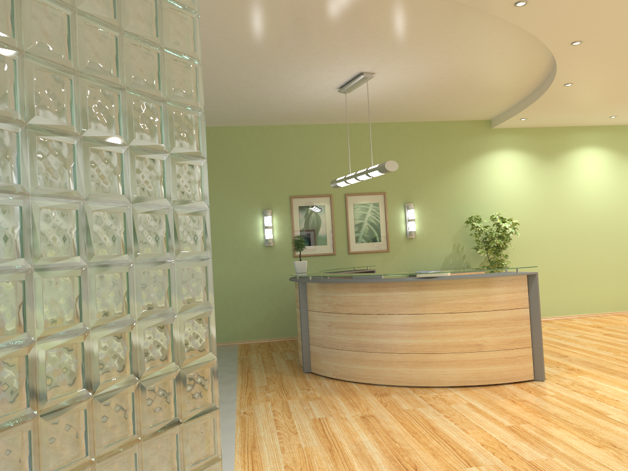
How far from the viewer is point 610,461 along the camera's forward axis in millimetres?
3377

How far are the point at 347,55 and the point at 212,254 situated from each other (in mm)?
4082

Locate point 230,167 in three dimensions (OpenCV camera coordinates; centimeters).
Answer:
(-135, -110, 874)

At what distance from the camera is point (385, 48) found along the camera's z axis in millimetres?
5725

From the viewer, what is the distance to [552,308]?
9390 mm

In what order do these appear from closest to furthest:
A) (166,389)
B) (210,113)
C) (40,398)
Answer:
(40,398), (166,389), (210,113)

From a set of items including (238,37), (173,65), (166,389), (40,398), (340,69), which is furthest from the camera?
(340,69)

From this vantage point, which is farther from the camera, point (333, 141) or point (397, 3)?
point (333, 141)

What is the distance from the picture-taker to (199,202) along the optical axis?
215 cm

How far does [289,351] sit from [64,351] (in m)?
6.38

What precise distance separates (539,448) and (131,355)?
2997 millimetres

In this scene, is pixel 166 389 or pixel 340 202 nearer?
pixel 166 389

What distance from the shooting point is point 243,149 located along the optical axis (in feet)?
28.8

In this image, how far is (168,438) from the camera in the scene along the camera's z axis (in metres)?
1.94

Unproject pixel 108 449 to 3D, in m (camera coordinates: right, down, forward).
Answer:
(-0.64, 0.67, 1.70)

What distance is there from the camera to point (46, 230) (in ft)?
5.07

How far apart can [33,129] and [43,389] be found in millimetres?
722

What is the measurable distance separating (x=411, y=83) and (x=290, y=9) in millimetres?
2733

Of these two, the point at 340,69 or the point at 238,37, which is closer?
the point at 238,37

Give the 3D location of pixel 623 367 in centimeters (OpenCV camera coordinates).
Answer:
(328, 139, 576)

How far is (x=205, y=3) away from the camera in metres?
4.49

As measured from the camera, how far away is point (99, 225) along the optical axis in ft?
5.68

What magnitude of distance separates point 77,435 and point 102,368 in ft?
0.67
